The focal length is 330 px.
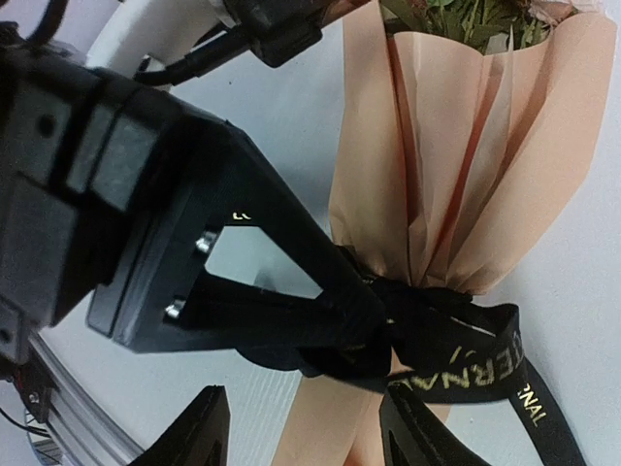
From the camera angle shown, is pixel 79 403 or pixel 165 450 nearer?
pixel 165 450

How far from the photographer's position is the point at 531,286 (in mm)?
164

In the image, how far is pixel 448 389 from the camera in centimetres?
11.2

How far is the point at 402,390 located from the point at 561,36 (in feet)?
0.585

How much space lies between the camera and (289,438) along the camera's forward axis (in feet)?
0.472

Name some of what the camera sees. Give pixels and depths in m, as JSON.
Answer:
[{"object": "ribbon", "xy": [485, 374], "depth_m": 0.111}, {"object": "paper", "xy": [456, 175], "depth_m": 0.121}]

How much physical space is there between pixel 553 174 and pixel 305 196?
151 mm

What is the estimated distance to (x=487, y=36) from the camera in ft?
0.561

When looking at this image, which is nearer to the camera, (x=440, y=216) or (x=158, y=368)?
(x=440, y=216)

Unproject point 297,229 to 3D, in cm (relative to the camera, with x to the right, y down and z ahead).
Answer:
(-0.2, -0.1, 8.7)

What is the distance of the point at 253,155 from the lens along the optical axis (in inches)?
3.06

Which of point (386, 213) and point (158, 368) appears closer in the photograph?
point (386, 213)

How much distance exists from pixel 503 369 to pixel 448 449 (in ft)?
0.231

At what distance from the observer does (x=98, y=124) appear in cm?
4.6

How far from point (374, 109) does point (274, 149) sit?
0.336 feet

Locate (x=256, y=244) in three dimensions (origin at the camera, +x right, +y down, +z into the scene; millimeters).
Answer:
(-32, 7, 227)

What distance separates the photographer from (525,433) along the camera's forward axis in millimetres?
146

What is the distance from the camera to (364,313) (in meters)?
0.104
